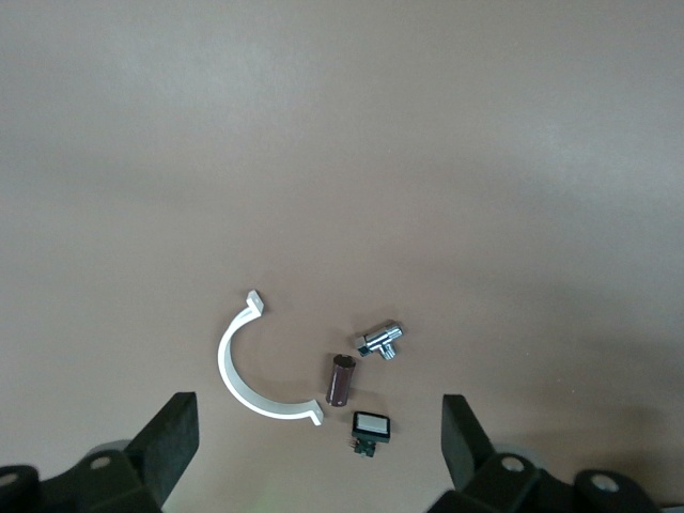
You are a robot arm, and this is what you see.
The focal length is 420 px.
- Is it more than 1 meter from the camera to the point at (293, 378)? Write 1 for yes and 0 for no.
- 0
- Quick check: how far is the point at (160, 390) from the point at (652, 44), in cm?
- It's about 70.5 centimeters.
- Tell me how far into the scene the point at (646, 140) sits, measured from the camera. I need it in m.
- Roughly 0.435 meters.
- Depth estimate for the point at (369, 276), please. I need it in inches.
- I'd say 19.8 inches.
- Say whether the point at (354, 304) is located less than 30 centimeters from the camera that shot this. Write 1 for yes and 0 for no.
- 0
